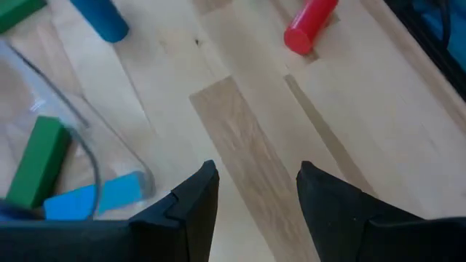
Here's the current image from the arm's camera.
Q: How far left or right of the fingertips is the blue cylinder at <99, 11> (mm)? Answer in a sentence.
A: The left/right gap between the gripper fingers and the blue cylinder at <99, 11> measures 126 mm left.
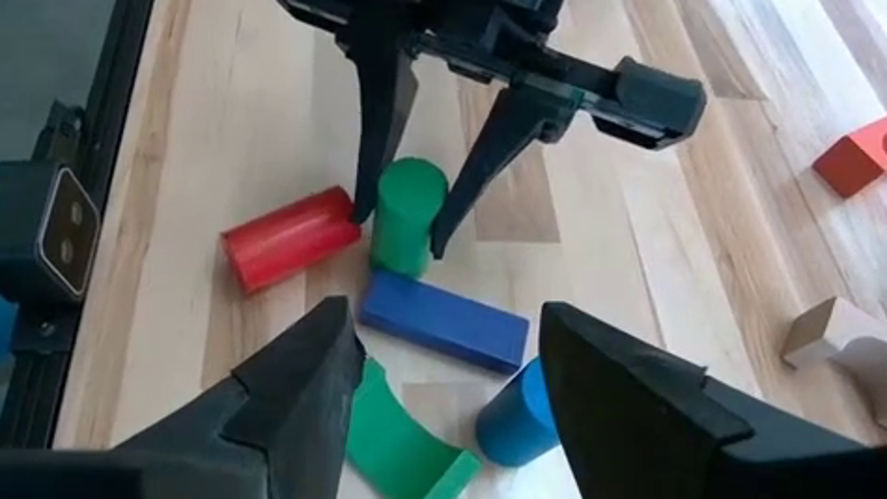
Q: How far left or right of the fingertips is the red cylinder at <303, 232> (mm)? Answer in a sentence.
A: The left/right gap between the gripper fingers and the red cylinder at <303, 232> measures 52 mm left.
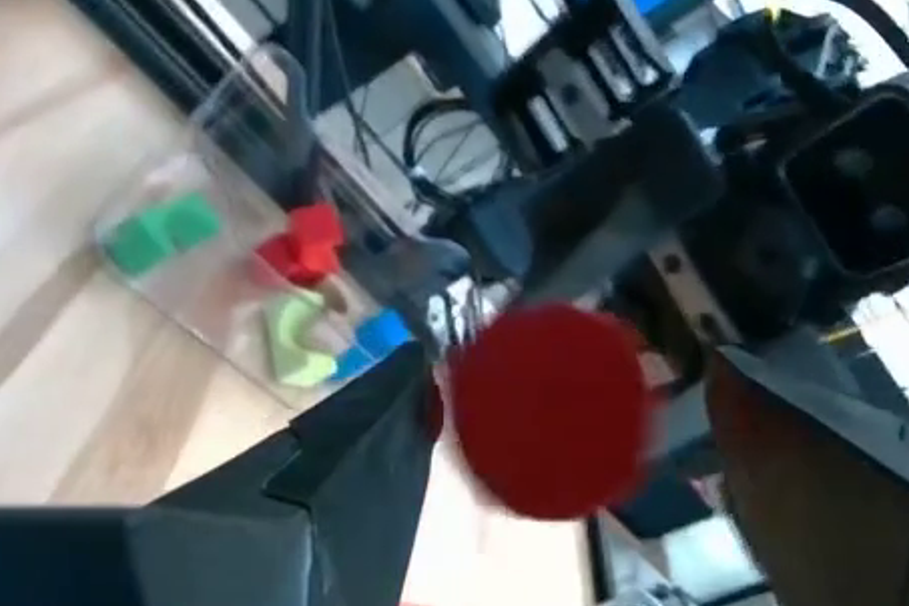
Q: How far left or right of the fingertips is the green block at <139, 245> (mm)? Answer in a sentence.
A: The left/right gap between the gripper fingers and the green block at <139, 245> measures 229 mm left.
